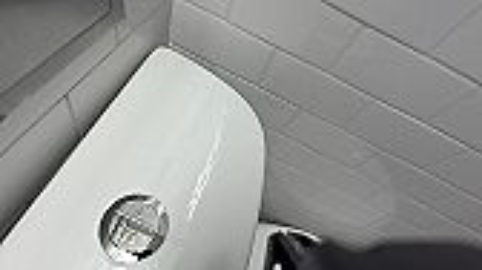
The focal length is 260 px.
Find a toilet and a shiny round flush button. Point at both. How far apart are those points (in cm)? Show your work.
Toilet: at (147, 205), depth ≈ 25.6 cm
Shiny round flush button: at (133, 222), depth ≈ 24.4 cm
Offset in the image plane ≈ 1.7 cm
Depth offset = 25.6 − 24.4 = 1.2 cm
Total distance = √(offset in the image plane² + depth offset²) = √(1.7² + 1.2²) = 2.1 cm
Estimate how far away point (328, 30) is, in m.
0.321
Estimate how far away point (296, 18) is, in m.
0.325
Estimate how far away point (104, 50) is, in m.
0.266
